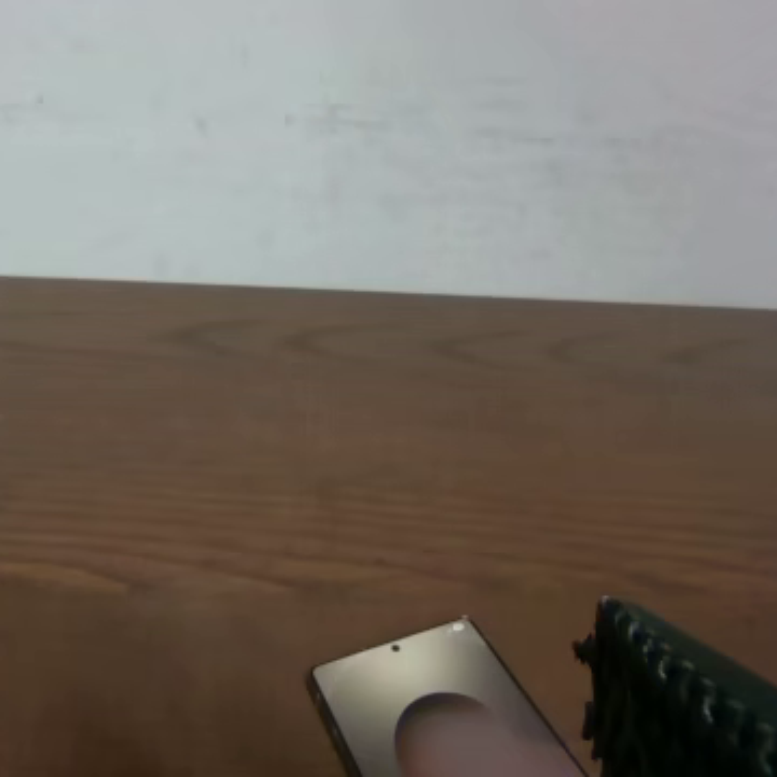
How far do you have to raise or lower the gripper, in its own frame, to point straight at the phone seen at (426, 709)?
down: 15.4 cm
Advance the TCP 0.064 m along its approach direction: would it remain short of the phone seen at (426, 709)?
yes
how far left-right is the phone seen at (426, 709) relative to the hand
right: 5.2 cm
